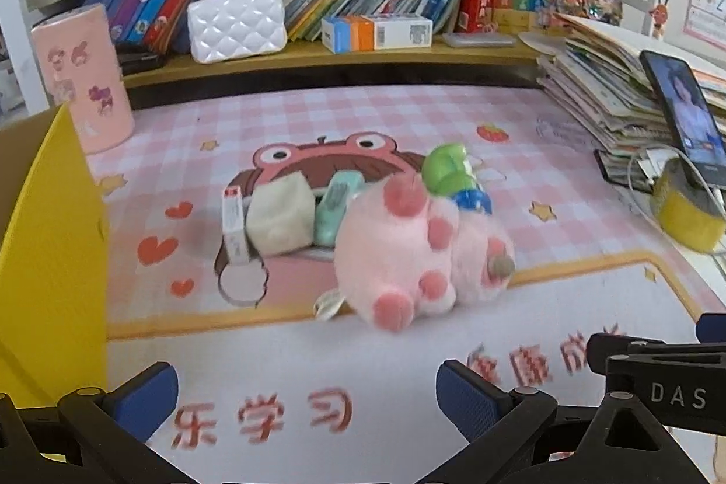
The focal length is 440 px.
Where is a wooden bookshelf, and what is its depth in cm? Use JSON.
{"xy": [298, 54], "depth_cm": 52.5}
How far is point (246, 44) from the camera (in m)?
0.51
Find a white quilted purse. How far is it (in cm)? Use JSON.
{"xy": [236, 25], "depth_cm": 48.7}
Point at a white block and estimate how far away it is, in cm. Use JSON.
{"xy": [282, 209], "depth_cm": 29.6}
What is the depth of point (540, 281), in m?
0.28
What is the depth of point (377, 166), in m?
0.39
